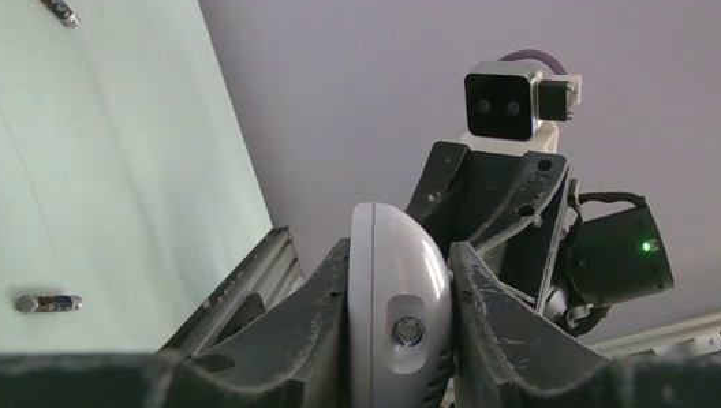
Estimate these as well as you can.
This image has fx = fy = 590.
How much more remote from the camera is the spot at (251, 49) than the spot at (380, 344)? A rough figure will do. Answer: 27 inches
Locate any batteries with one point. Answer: (49, 0)
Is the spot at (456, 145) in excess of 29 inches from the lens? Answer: No
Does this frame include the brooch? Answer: No
